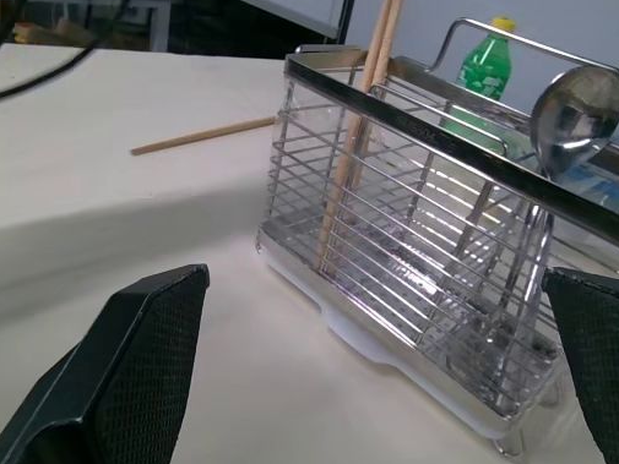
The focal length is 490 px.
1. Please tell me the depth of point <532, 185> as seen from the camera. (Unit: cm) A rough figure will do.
19 cm
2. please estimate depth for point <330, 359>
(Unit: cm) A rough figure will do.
29 cm
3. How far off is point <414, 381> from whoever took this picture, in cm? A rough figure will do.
28 cm
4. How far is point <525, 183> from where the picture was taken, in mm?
195 mm
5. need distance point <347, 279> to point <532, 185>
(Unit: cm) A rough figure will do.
13 cm
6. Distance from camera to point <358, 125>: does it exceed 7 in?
yes
